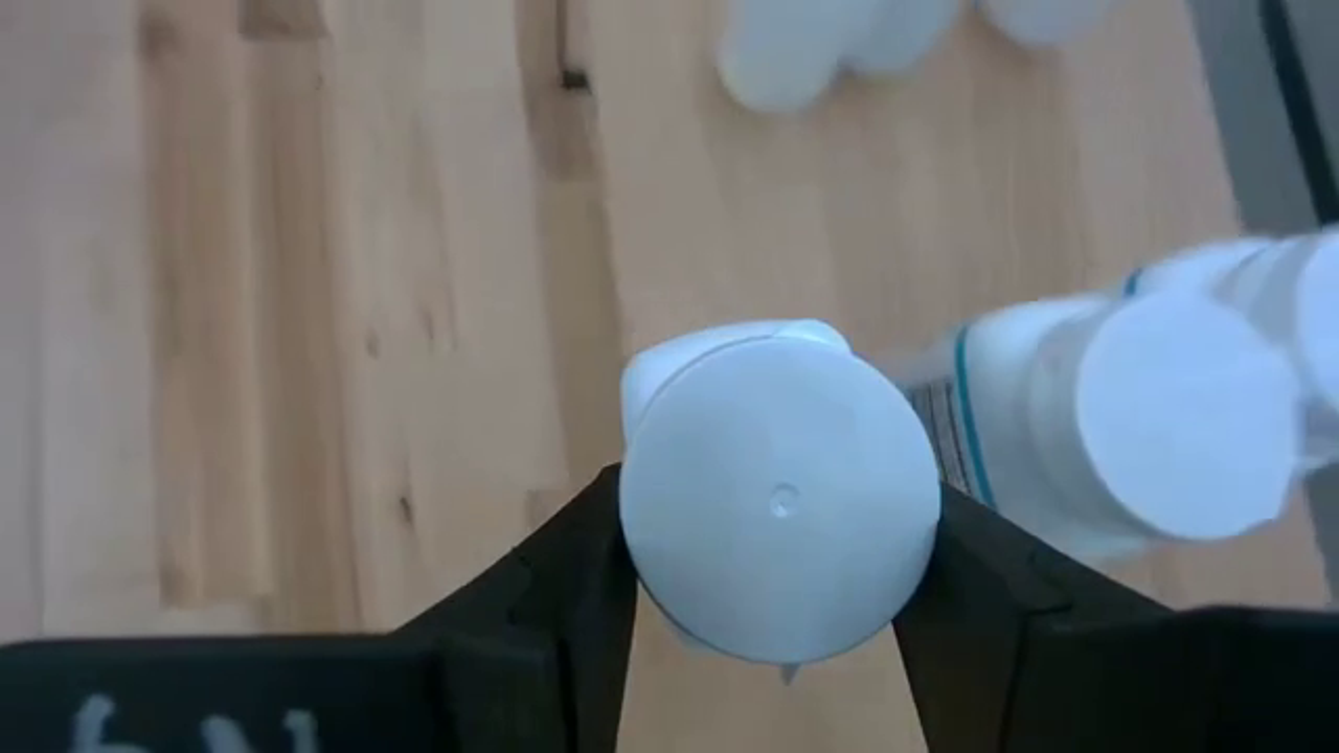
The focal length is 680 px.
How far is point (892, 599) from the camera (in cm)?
8.4
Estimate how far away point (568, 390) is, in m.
0.321
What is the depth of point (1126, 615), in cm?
6.1
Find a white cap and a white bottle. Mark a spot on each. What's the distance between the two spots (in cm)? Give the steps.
White cap: at (779, 488), depth ~ 8.4 cm
White bottle: at (1109, 415), depth ~ 10.5 cm
Difference across the image ~ 5.5 cm
Depth difference = 10.5 - 8.4 = 2.1 cm
Total distance = sqrt(difference across the image**2 + depth difference**2) = sqrt(5.5**2 + 2.1**2) = 5.9 cm
